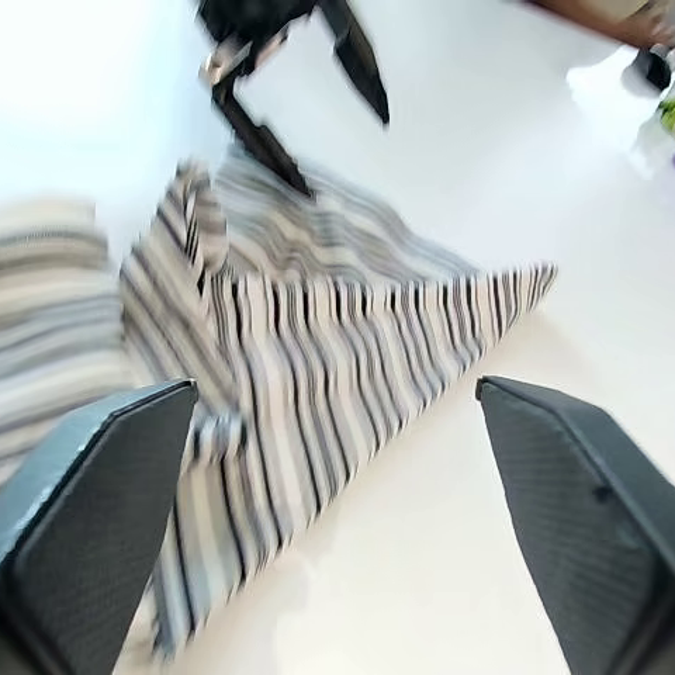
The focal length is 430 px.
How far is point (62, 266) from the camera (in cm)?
19.9
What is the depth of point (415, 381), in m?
0.246
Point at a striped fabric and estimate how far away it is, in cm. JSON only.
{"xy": [318, 322], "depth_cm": 24.4}
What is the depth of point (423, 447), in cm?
22.9
